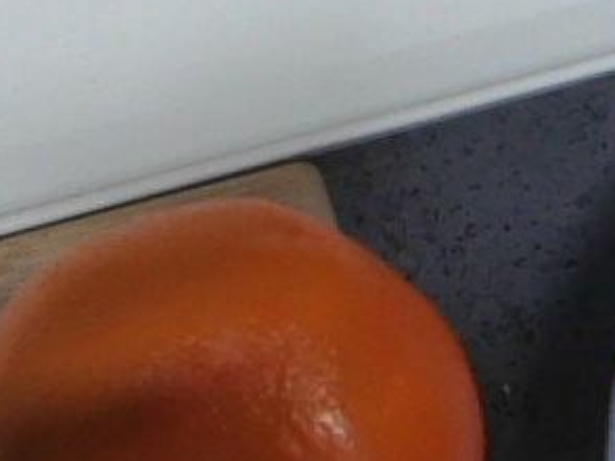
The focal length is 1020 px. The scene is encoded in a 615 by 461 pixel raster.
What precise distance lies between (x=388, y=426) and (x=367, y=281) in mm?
19

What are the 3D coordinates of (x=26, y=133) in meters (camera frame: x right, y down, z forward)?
(-0.057, -0.020, 0.211)

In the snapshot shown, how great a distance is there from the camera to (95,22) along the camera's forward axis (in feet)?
0.718

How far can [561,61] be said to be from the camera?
0.220 meters

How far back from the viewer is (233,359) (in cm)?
13.0

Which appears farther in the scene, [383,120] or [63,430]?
[383,120]

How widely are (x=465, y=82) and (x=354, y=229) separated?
0.039 m

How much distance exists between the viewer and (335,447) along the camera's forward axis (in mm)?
128

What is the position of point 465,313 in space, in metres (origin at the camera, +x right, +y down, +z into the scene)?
(0.033, 0.017, 0.211)

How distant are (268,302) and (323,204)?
67mm

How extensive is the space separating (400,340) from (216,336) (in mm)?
25

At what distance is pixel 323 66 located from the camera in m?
0.218

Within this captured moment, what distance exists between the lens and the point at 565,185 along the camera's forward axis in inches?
8.63

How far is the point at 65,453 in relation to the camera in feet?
0.420

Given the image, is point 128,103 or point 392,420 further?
point 128,103

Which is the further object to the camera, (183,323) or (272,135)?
(272,135)

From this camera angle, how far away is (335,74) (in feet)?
0.712

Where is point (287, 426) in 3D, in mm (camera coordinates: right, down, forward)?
(-2, 24, 128)

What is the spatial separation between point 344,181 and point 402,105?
2.0cm

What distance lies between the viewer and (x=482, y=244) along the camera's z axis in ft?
0.704

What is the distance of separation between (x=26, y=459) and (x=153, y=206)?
73 mm
